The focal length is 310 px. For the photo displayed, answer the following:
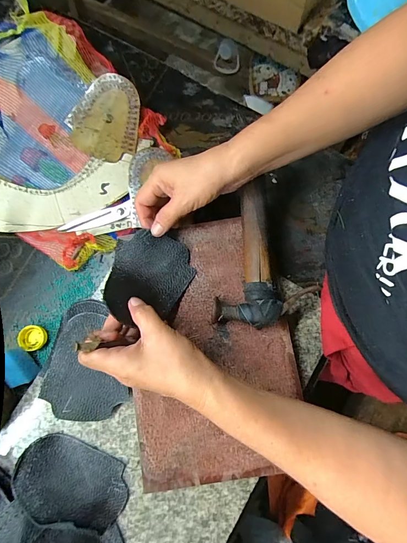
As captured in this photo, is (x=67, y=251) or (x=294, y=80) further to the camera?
(x=294, y=80)

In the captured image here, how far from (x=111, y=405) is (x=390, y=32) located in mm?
440

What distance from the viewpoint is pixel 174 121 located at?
1.455 ft

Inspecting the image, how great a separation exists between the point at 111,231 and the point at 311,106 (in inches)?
10.69

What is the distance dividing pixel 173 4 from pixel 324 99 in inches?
36.25

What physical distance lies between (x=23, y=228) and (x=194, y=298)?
250mm

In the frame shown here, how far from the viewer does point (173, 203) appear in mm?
324

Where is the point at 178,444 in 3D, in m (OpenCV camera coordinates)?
(-0.026, 0.182, 0.327)

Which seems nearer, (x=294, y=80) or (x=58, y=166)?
(x=58, y=166)

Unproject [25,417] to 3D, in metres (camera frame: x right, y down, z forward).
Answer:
(-0.204, 0.168, 0.358)

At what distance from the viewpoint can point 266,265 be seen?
33.6cm

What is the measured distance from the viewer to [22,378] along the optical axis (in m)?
0.366

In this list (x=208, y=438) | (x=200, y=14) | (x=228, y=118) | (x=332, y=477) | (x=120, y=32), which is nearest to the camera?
(x=332, y=477)

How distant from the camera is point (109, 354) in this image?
0.912ft

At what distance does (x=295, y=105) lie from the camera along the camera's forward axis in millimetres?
291

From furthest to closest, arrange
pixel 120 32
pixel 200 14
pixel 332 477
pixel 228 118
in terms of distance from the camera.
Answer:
1. pixel 120 32
2. pixel 200 14
3. pixel 228 118
4. pixel 332 477

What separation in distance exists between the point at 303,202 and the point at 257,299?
170mm

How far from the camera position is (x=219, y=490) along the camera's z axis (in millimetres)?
337

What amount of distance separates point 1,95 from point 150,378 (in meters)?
0.414

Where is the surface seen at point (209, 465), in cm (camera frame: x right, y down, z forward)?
(0.6, 20.0, 32.2)

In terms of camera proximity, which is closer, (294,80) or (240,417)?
(240,417)

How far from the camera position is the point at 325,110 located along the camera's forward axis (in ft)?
0.946

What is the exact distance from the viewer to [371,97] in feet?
0.921
